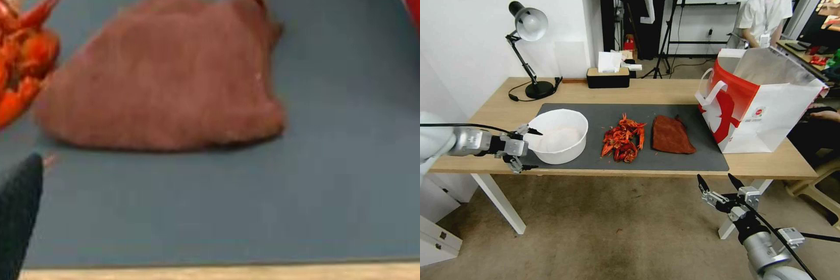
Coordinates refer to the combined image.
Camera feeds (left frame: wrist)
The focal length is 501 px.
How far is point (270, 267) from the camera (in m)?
0.220
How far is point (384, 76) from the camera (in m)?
0.322
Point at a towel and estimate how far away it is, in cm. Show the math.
Location: (165, 73)
Opposite edges: (47, 79), (271, 62)
Apparent size = √((271 - 47)² + (79 - 62)²) = 225 px
Physical size ≈ 15.4 cm
Distance from the camera = focal length · physical size / apparent size = 501 · 15.4 / 225 = 34.3 cm
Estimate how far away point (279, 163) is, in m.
0.272
